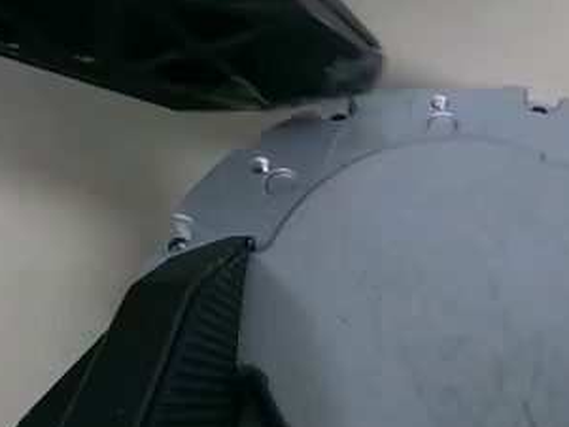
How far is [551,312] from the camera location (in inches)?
3.49

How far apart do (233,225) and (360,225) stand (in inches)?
0.73

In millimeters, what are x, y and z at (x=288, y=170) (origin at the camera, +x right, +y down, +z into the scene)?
(1, -6, 110)

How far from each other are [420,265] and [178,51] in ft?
0.141

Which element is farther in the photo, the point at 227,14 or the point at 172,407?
the point at 227,14

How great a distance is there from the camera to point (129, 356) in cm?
7.0

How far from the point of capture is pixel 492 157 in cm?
10.3

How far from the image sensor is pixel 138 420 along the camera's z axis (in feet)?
0.207

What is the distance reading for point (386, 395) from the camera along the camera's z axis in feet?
0.279

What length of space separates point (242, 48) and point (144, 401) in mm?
54

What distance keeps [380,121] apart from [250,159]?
0.021 meters

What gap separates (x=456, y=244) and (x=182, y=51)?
0.045m

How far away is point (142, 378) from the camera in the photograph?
0.067 meters

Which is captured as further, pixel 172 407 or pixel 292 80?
pixel 292 80

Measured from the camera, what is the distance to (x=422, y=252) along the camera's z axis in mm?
96

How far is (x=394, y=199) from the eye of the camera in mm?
101

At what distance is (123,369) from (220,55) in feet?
0.162

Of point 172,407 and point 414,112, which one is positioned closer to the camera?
point 172,407

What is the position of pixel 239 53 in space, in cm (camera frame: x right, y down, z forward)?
(-0.6, -2.2, 10.3)

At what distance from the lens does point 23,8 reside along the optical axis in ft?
0.311

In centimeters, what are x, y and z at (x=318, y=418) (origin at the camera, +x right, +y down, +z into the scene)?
(0.4, 2.3, 8.4)
